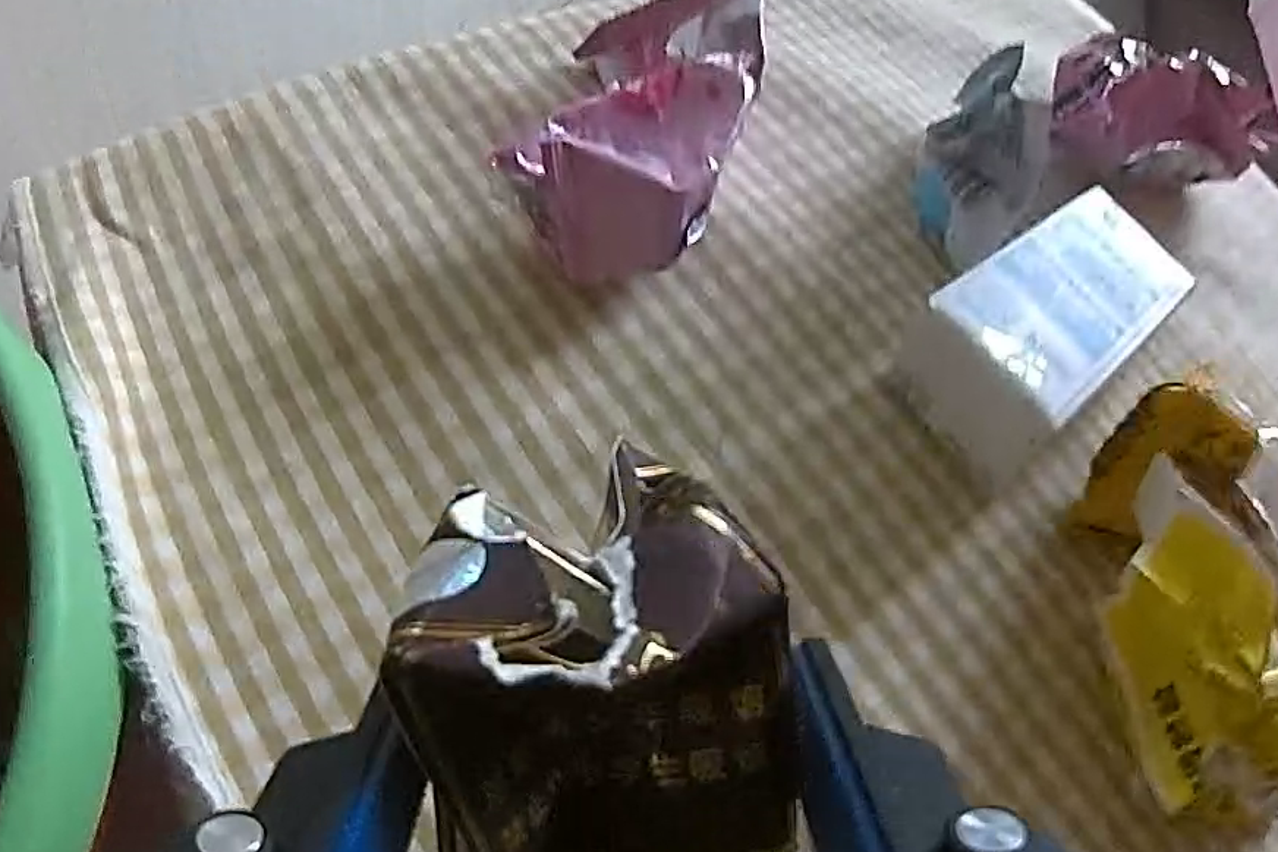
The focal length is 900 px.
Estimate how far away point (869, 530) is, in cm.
23.7
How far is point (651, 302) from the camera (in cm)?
26.5
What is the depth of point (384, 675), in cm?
9.4
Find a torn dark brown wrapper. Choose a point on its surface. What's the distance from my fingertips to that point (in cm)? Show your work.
Where the fingertips would meet: at (616, 675), depth ≈ 13.1 cm
Torn dark brown wrapper: at (600, 722), depth ≈ 9.9 cm
Forward = object depth - fingertip depth = 9.9 - 13.1 = -3.2 cm
Right of the fingertips ≈ -0.2 cm
Down from the fingertips ≈ -0.3 cm
Straight-line distance = √(forward² + right² + down²) = √((-3.2)² + (-0.2)² + (-0.3)²) = 3.2 cm
